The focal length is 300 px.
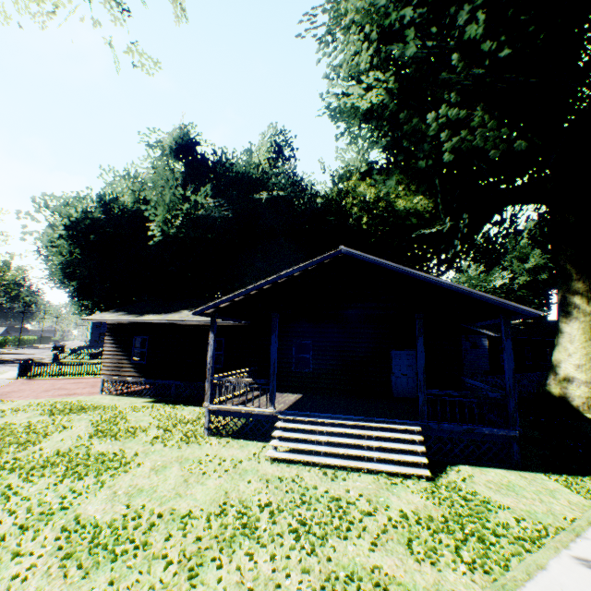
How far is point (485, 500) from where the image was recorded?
6680 millimetres

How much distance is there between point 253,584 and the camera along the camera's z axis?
13.9ft

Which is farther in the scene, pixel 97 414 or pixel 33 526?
pixel 97 414

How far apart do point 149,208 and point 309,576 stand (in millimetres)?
21257

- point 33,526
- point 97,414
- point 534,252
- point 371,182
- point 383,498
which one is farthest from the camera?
point 534,252

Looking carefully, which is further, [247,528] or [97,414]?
[97,414]

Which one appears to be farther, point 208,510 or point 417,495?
point 417,495

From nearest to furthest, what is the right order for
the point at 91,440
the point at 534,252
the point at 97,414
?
the point at 91,440, the point at 97,414, the point at 534,252

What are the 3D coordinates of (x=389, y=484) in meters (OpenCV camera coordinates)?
(2.35, 4.73, 7.41)

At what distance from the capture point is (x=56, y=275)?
26.3 meters

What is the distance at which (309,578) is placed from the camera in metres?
4.39

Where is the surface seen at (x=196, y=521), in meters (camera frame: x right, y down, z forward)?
(-1.91, 4.35, 5.69)

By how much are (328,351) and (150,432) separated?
8523 mm

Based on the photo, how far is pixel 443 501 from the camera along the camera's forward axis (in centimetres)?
664

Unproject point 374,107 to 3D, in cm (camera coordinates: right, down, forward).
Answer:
(604, -1437, 2259)

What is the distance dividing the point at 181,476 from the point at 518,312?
10348 mm

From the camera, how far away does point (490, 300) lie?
348 inches

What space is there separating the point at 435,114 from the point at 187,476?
21318 mm

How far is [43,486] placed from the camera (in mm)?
6879

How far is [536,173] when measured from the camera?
86.7 ft

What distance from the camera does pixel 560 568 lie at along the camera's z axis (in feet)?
15.1

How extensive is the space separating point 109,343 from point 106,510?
1469 centimetres

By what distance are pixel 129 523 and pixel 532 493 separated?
8995mm
